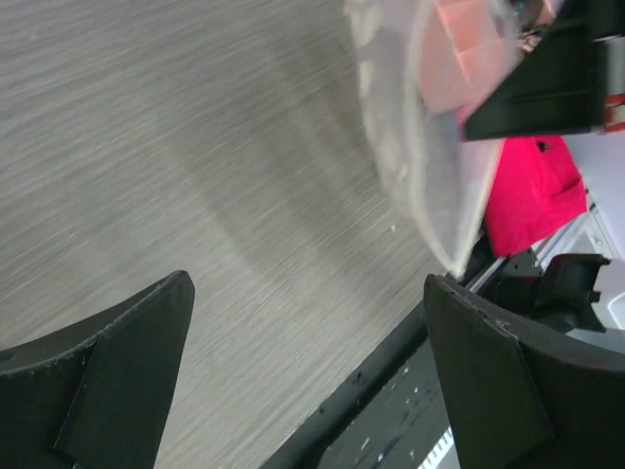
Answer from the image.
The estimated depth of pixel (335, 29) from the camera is 20 inches.
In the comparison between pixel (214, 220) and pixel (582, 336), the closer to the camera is pixel (214, 220).
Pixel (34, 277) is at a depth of 13 inches.
